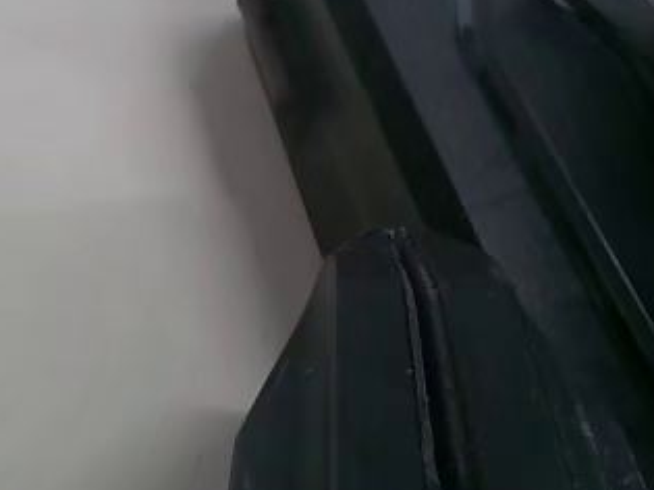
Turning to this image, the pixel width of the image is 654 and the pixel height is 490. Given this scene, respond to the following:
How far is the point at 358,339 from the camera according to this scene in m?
0.07

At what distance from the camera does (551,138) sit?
4.85 inches

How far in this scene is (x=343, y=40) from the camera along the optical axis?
12.4 centimetres

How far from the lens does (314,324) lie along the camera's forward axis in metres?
0.07

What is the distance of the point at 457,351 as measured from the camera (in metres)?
0.07

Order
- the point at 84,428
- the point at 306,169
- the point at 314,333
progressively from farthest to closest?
the point at 306,169 → the point at 84,428 → the point at 314,333

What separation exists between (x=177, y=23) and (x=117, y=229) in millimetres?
51

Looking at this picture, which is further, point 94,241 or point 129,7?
point 129,7

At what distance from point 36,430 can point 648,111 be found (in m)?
0.11

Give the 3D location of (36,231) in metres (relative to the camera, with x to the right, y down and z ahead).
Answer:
(-0.041, -0.002, 0.117)

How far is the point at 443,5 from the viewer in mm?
134

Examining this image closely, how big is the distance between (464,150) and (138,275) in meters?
0.05

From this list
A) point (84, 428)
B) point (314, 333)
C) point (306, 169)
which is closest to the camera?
point (314, 333)

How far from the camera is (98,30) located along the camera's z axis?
14.5cm

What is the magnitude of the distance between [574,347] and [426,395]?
41 mm

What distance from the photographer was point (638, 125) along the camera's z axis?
0.13 metres

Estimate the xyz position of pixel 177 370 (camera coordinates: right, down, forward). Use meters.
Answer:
(-0.020, 0.017, 0.113)

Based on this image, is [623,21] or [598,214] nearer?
[598,214]

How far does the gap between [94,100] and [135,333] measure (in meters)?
0.04

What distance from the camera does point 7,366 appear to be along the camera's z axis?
10.4cm

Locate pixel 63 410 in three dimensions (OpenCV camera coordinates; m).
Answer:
(-0.033, 0.021, 0.104)

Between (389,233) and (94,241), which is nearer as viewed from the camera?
(389,233)

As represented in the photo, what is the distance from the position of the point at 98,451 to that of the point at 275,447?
4.7 cm
